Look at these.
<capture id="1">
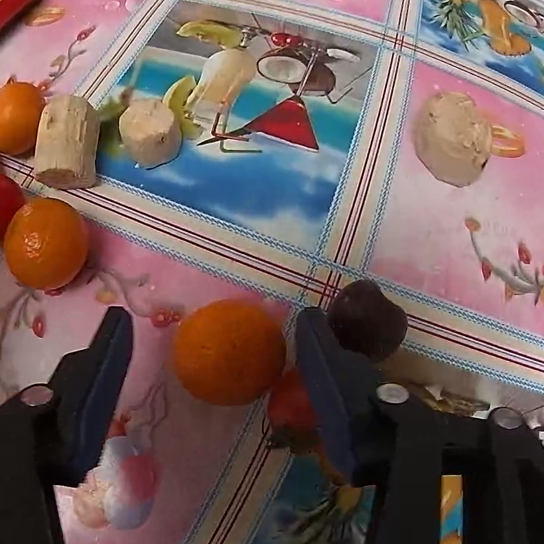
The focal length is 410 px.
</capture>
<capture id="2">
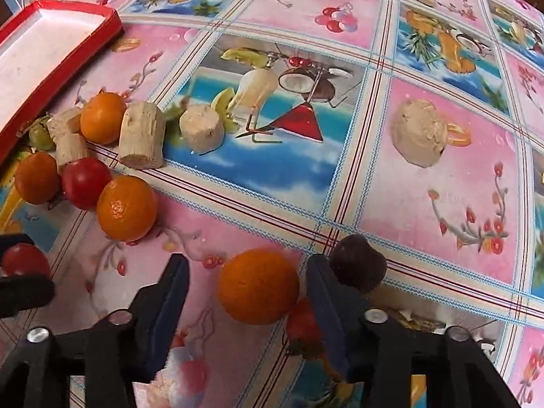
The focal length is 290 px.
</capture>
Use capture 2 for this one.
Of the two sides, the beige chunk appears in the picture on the left.
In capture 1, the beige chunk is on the left.
